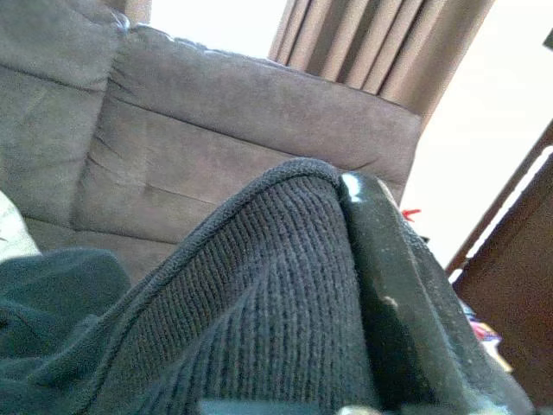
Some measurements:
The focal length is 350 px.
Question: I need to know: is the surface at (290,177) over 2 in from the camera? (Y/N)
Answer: Y

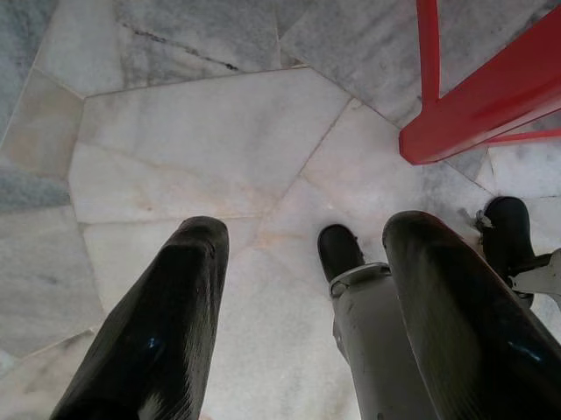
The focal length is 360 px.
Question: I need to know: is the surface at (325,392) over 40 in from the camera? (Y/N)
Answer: N

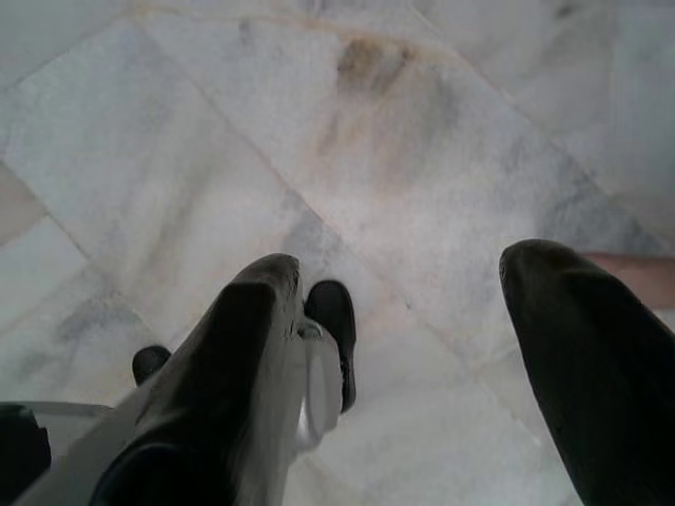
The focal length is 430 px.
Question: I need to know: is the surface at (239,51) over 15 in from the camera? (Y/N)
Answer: Y

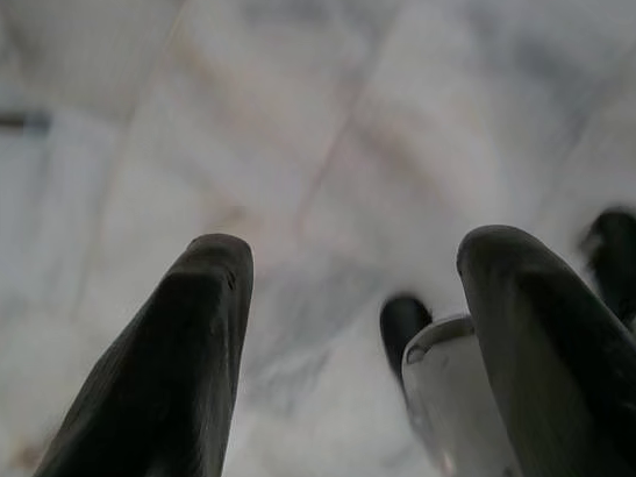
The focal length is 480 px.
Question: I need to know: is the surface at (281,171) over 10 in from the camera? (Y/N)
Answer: Y

